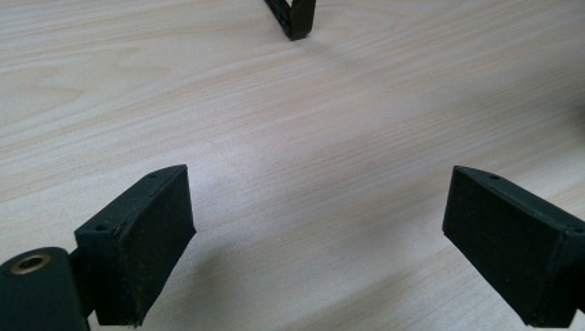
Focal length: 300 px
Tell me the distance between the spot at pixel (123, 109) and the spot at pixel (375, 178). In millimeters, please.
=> About 122 millimeters.
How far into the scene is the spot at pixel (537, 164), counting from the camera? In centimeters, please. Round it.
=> The spot at pixel (537, 164) sits about 14 centimeters away.
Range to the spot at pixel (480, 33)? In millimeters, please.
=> That's 184 millimeters.
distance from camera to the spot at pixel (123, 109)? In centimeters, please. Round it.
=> About 14 centimeters.
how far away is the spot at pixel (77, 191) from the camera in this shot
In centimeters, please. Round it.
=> Somewhere near 12 centimeters.
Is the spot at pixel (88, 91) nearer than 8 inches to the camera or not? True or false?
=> true
